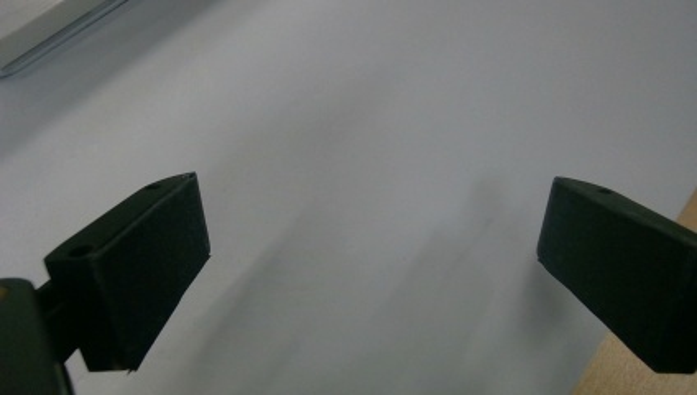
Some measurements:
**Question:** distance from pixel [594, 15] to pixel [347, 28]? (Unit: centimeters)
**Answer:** 11.1

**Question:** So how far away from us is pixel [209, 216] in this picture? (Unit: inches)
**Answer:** 5.1

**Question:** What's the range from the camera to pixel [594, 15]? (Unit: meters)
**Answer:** 0.159

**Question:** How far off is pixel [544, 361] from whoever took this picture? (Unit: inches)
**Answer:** 4.1

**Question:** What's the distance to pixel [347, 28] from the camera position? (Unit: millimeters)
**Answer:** 165

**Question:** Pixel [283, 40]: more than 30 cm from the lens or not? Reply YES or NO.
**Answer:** NO

